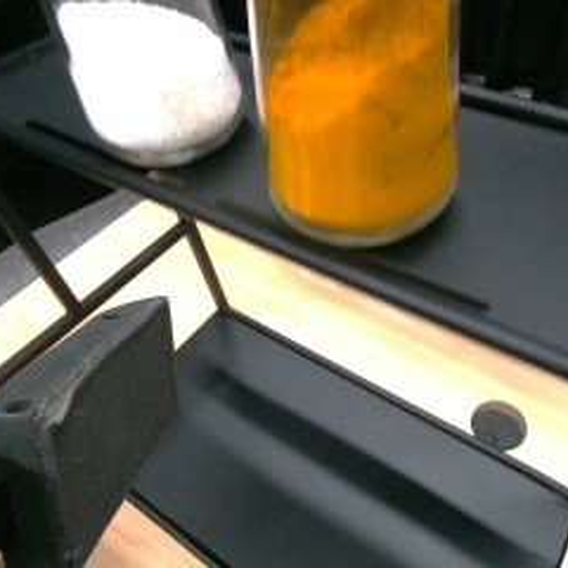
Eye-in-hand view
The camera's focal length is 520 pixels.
Find a white-powder jar and give the pixel.
(150, 76)
Point to an orange-powder jar, then give the depth in meters.
(358, 112), 0.14m
Find the small dark disc. Give the pixel, then the depth in meters.
(498, 424), 0.44m
